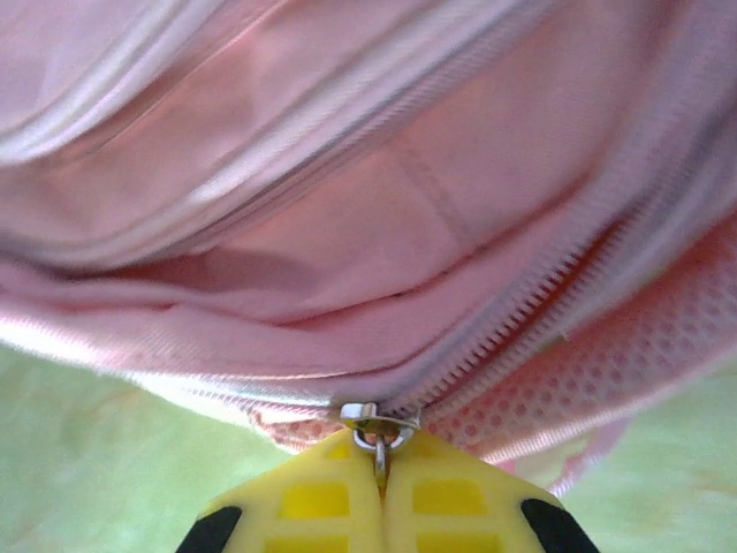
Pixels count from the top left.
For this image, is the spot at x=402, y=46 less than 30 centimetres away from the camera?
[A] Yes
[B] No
A
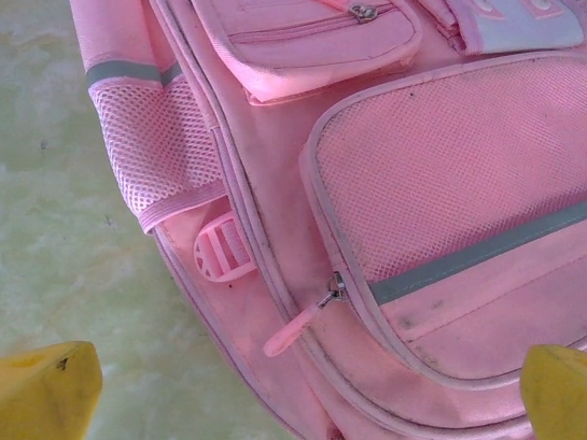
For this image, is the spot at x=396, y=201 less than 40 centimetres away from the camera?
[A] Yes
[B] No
A
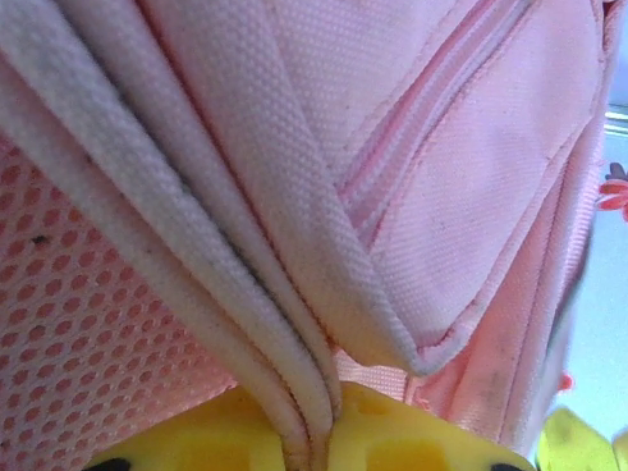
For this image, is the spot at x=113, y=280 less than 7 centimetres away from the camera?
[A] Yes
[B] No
B
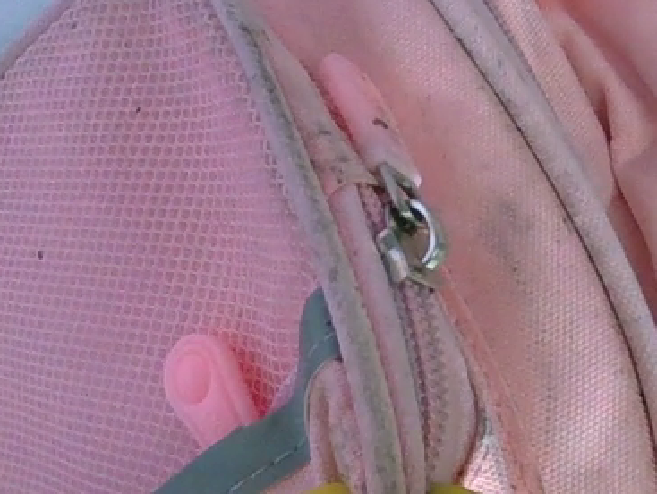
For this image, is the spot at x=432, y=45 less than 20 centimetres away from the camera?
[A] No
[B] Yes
B
